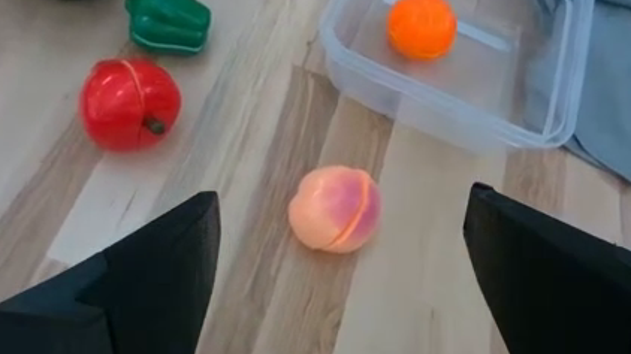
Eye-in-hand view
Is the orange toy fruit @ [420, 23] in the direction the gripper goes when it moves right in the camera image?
Yes.
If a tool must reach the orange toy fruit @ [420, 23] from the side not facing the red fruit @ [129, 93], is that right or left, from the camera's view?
Right.
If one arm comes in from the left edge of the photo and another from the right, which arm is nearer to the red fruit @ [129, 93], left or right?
Left.
